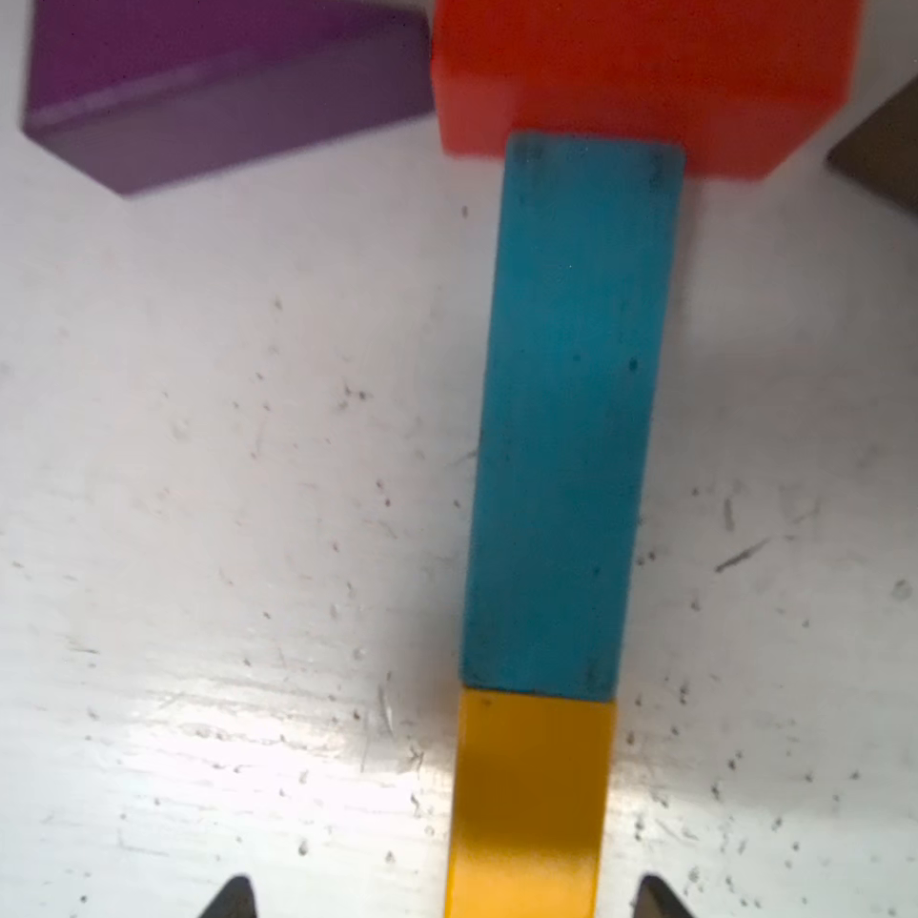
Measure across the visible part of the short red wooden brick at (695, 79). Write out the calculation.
True size ≈ 5.9 cm
Edge pixels: (433, 79), (851, 79)
Size in the image = 851 − 433 = 418 px
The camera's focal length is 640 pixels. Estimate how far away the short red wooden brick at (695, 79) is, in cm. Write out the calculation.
Distance = focal length × true size ÷ size in the image = 640 × 5.9 ÷ 418 = 9.0 cm
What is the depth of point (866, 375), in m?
0.122
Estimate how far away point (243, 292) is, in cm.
12.6
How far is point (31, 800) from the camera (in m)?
0.144
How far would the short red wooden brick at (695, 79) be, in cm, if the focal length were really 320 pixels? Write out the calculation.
Distance = focal length × true size ÷ size in the image = 320 × 5.9 ÷ 418 = 4.5 cm
